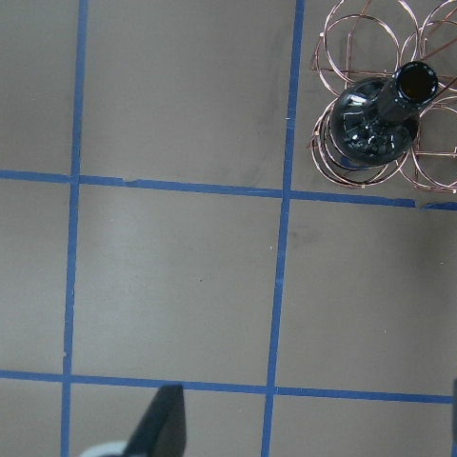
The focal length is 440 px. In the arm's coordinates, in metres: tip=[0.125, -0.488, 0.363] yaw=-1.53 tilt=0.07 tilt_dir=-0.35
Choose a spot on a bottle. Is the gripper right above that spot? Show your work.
Bottle: pixel (374, 113)
Spot straight below the gripper: (286, 267)
Error right in the picture ≈ 0.062 m
Error up in the picture ≈ 0.137 m
Picture right, in the arm's axes = (cos(yaw), sin(yaw)) = (cos(-1.53), sin(-1.53)) = (0.041, -0.999)
Picture up, in the arm's axes = (-sin(yaw), cos(yaw)) = (0.999, 0.041)
Move = error right × picture right + error up × picture up = 0.062 × (0.041, -0.999) + 0.137 × (0.999, 0.041) = (0.139, -0.056) m
New position = tip + move = (0.125, -0.488) + (0.139, -0.056) = (0.264, -0.544) m
Length of the move = √(0.139² + (-0.056)²) = 0.150 m
Lined up (within 0.02 m)? 0.150 ≥ 0.02, so no
